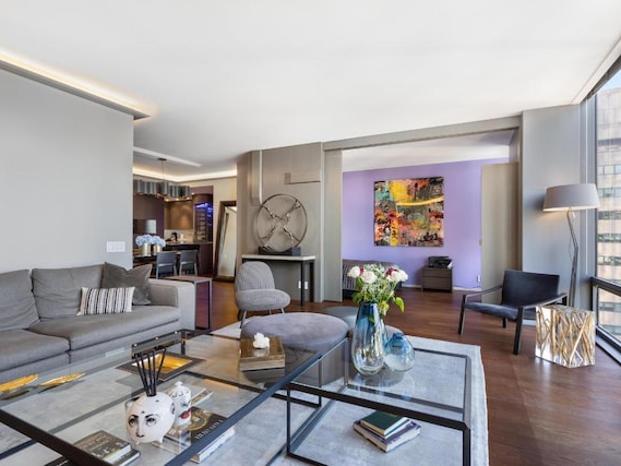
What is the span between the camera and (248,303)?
12.1 ft

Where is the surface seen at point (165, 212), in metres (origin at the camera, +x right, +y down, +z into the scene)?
(-4.29, -0.62, 9.40)

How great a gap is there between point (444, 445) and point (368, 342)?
65 centimetres

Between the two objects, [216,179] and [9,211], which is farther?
[216,179]

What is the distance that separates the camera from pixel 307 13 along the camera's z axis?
2.22 m

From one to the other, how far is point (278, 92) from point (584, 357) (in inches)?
153

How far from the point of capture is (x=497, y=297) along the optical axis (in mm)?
4407

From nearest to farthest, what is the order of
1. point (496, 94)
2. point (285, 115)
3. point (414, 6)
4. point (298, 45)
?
1. point (414, 6)
2. point (298, 45)
3. point (496, 94)
4. point (285, 115)

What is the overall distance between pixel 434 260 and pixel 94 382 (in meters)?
6.13

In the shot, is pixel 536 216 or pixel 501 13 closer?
pixel 501 13

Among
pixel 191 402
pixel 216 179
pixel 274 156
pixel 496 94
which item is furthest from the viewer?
pixel 216 179

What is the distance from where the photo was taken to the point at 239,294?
12.5ft

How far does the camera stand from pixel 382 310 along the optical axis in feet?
6.14

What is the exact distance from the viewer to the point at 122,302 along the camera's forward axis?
9.84 feet

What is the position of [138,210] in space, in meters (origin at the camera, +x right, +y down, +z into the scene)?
(-4.51, -0.60, 8.34)

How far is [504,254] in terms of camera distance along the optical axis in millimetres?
4370

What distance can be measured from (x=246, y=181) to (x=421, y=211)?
3.83 meters

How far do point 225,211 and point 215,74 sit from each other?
5655 mm

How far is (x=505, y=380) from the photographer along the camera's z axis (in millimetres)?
2441

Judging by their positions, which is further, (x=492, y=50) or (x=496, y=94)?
(x=496, y=94)

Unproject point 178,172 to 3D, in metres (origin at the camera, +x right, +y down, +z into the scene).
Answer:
(-3.45, -1.57, 8.29)

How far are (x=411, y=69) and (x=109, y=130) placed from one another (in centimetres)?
339

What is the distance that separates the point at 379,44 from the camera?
8.43 feet
